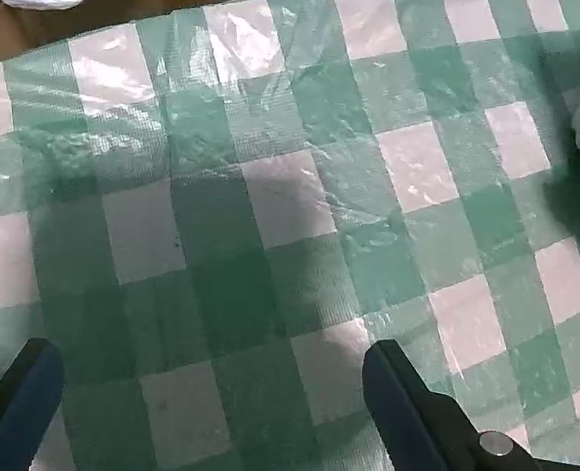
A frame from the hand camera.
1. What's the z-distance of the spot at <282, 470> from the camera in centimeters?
16.0 cm
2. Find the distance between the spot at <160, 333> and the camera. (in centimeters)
16.4 cm
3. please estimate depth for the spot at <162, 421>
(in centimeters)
15.6 cm
